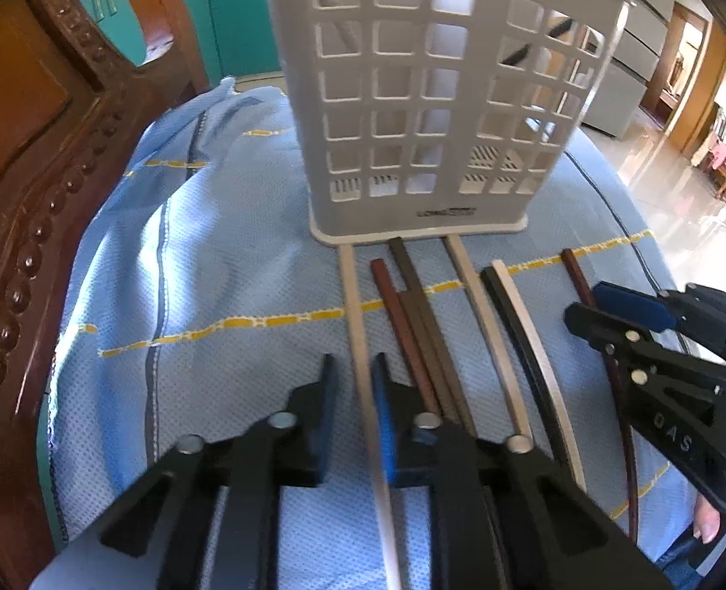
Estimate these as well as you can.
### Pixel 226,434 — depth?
10.5 cm

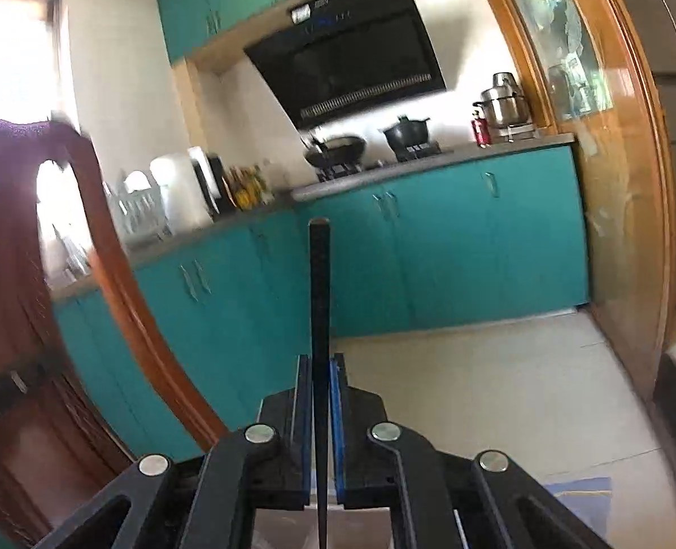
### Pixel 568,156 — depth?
111.1 cm

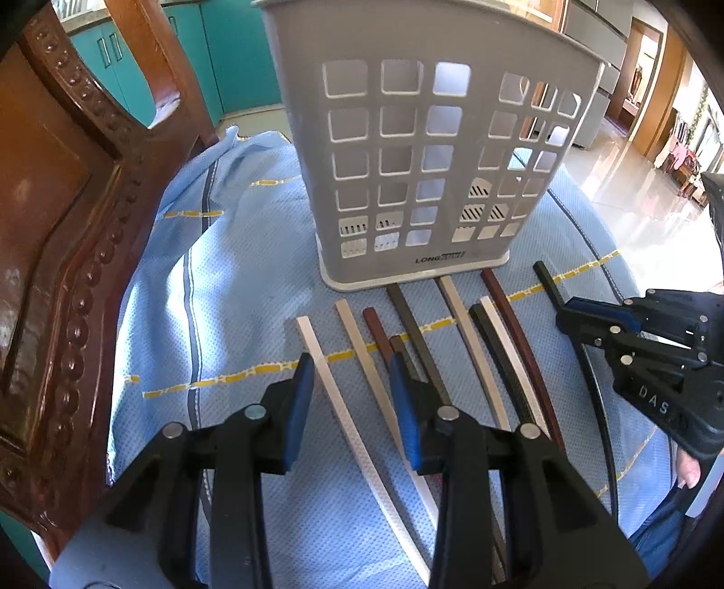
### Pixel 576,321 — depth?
13.2 cm

